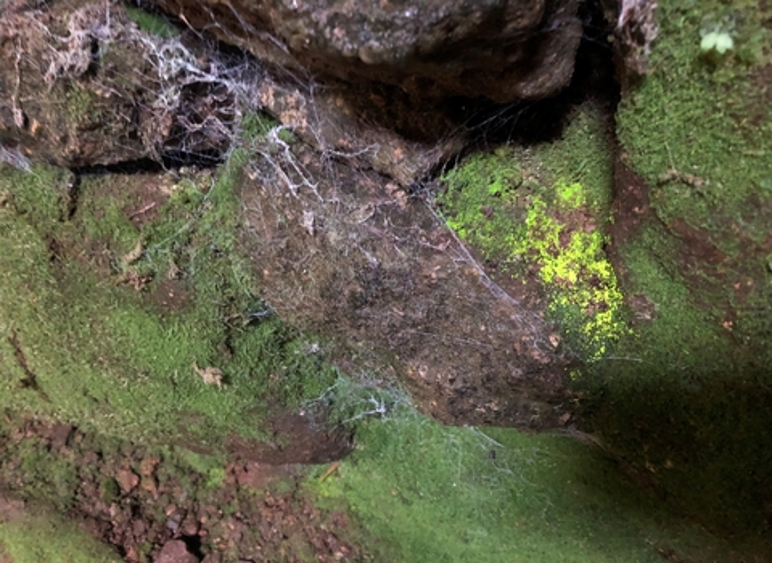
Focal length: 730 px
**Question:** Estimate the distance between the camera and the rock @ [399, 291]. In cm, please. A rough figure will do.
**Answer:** 55 cm

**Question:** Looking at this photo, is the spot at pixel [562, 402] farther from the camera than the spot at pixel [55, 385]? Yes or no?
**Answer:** no

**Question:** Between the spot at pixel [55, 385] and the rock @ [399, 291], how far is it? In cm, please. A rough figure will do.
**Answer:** 40 cm

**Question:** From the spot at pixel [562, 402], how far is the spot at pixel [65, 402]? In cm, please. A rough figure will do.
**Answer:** 51 cm

